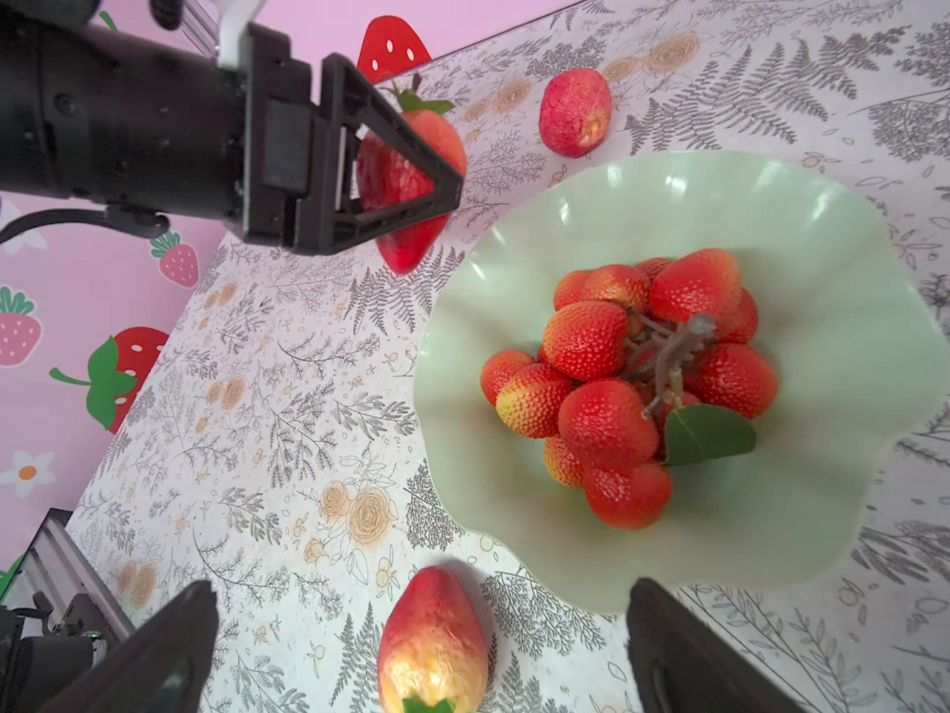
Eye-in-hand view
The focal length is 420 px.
In pixel coordinates where y counts downward from the top row, which of the green-capped strawberry at <430, 650> or the reddish pear at <408, 188> has the smaller y value?
A) the green-capped strawberry
B) the reddish pear

B

To tow the reddish pear at <408, 188> farther from the round red fruit at <574, 111>, which way should the robot drag it, right or left?
A) right
B) left

B

Imagine wiping the image blank with a sideways stroke beginning at the left border. Does the pale green fruit bowl at <803, 227> vanish ahead of the centre point?
A) yes
B) no

B

Hand placement for shoving the round red fruit at <574, 111> toward the gripper: left or right side of it, from the camera's view?
A) left
B) right

B

To spot the pale green fruit bowl at <803, 227> near the beginning of an edge-to-edge sweep of the photo, should the sweep begin at the right or left edge?
A) left
B) right

B

